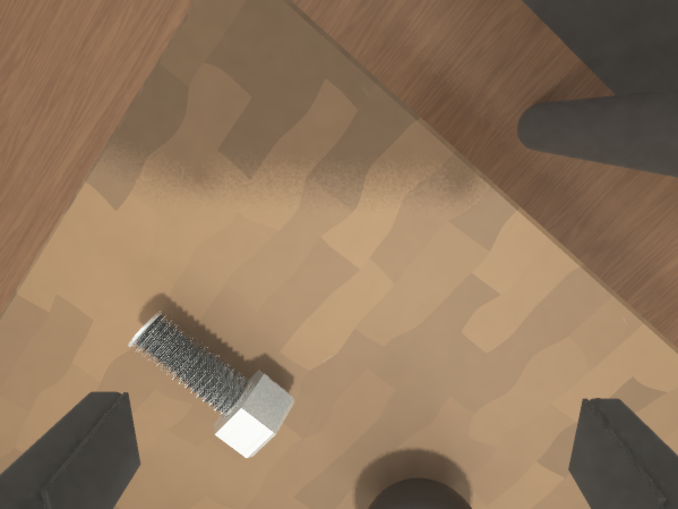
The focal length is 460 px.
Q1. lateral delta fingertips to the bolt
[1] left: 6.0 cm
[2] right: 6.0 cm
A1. [1]

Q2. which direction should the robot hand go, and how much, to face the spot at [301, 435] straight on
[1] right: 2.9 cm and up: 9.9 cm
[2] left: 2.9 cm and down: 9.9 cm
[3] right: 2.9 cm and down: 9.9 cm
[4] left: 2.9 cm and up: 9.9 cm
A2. [2]

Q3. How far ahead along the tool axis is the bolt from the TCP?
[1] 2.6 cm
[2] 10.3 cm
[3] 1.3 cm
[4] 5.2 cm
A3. [2]

